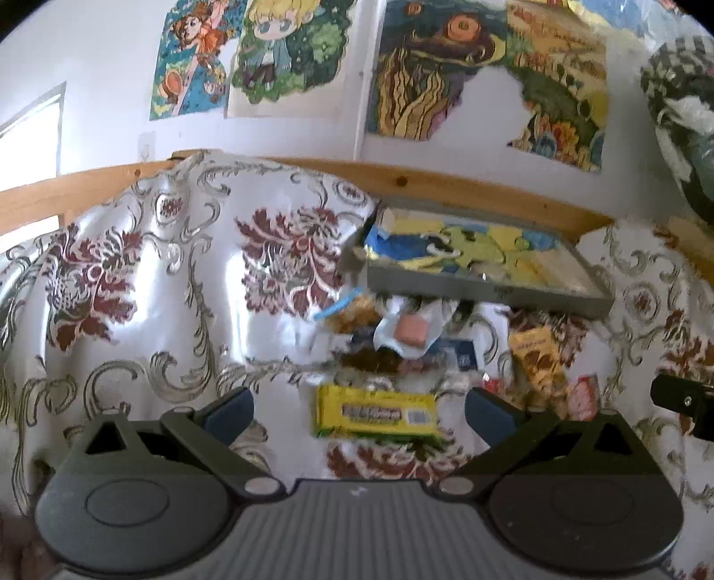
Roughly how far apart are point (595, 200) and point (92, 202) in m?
0.97

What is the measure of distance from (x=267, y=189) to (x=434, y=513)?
45.5cm

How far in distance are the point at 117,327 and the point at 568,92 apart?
0.86 metres

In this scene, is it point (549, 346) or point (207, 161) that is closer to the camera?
point (549, 346)

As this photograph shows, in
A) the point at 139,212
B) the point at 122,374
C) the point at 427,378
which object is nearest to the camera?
the point at 122,374

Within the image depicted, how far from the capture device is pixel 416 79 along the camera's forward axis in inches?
21.23

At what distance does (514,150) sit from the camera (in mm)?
574

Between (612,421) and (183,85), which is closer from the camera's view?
(612,421)

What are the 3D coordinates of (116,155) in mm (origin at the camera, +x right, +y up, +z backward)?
(-680, 433, -660)

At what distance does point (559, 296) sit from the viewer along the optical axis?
369 millimetres

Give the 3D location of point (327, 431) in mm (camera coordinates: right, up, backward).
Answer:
(-26, -96, -249)

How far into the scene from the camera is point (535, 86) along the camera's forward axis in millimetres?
502

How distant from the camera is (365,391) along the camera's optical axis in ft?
0.94

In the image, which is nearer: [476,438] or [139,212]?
[476,438]

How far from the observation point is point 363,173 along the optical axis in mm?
572

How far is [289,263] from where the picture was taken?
1.272 ft

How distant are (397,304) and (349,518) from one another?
14.40 inches

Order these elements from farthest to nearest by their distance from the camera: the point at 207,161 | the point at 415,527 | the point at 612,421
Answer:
1. the point at 207,161
2. the point at 612,421
3. the point at 415,527

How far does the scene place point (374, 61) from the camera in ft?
1.74

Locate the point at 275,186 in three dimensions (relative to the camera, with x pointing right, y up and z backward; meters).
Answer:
(-0.121, 0.176, -0.438)

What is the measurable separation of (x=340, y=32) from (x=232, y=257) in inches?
21.97

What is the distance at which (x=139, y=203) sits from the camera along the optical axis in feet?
1.12

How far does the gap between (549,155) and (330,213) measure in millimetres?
496
